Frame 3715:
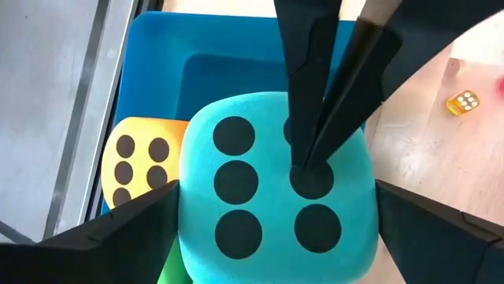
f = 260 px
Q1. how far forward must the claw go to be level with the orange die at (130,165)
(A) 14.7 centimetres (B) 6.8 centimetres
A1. B

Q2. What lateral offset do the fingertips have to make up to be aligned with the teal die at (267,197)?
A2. Left by 0.5 centimetres.

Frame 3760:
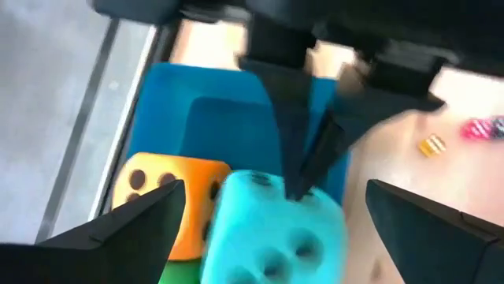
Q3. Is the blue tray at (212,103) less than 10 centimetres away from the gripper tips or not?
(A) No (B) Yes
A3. A

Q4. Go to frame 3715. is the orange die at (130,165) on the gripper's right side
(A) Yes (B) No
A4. B

